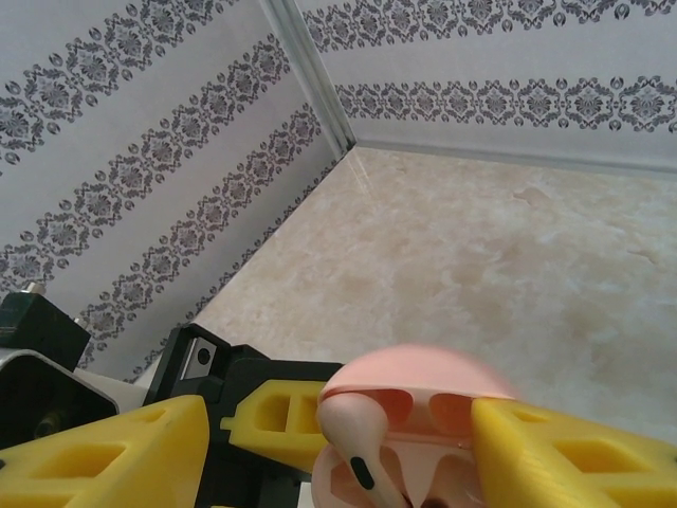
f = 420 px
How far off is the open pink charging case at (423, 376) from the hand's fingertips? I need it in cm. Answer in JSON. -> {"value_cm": 2.1}
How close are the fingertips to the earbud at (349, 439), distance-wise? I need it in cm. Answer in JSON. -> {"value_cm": 0.8}
